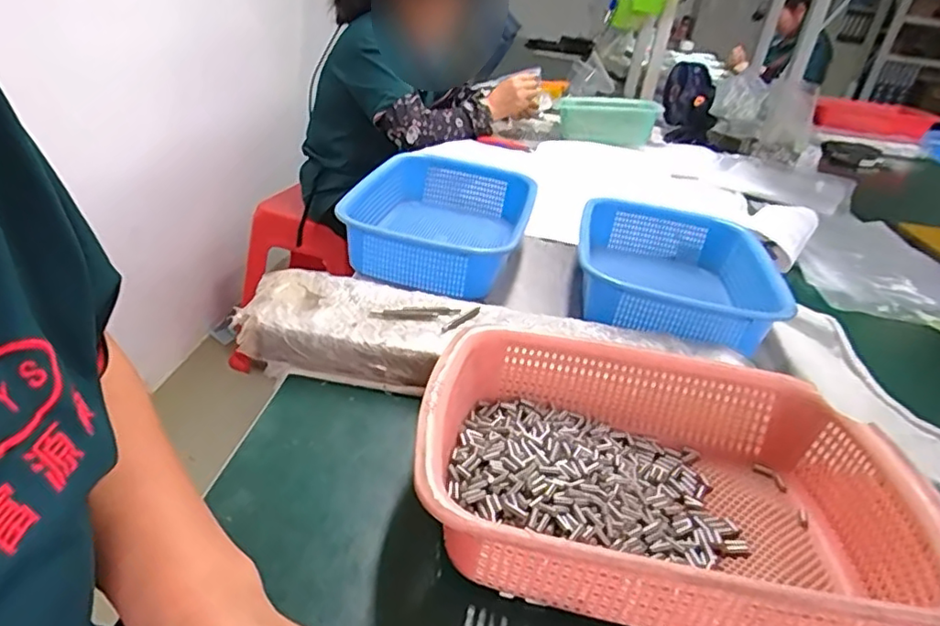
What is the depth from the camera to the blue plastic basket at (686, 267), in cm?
70.4
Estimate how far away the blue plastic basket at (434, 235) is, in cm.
76.6
